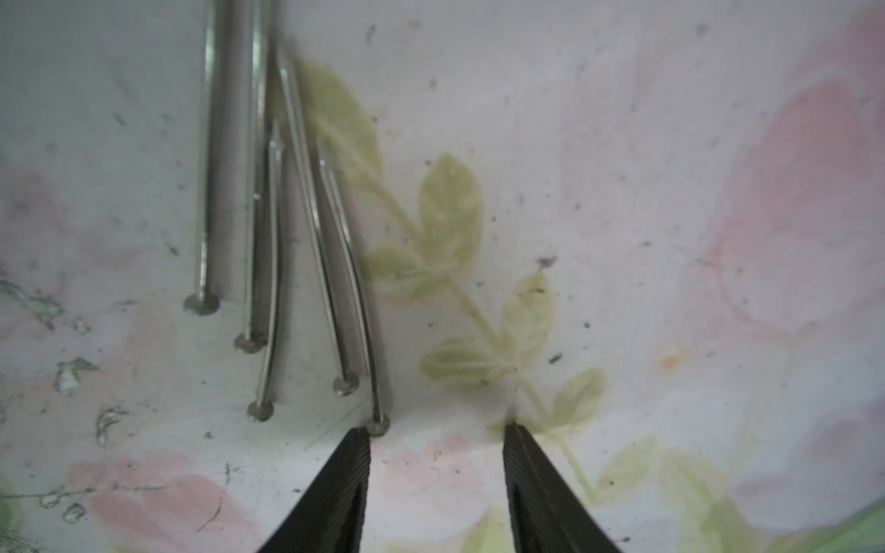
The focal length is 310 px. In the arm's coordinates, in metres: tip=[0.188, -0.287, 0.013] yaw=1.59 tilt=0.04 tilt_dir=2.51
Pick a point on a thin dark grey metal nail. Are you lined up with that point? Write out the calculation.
Thin dark grey metal nail: pixel (201, 304)
Where the gripper would land: (436, 433)
Offset right in the picture ≈ -0.055 m
Offset up in the picture ≈ 0.048 m
Picture right, in the arm's axes = (cos(yaw), sin(yaw)) = (cos(1.59), sin(1.59)) = (-0.019, 1.000)
Picture up, in the arm's axes = (-sin(yaw), cos(yaw)) = (-1.000, -0.019)
Move = offset right × picture right + offset up × picture up = -0.055 × (-0.019, 1.000) + 0.048 × (-1.000, -0.019) = (-0.047, -0.056) m
Target = tip + move = (0.188, -0.287) + (-0.047, -0.056) = (0.141, -0.343) m
Distance to move = √((-0.047)² + (-0.056)²) = 0.073 m
Lined up (within 0.02 m)? 0.073 ≥ 0.02, so no
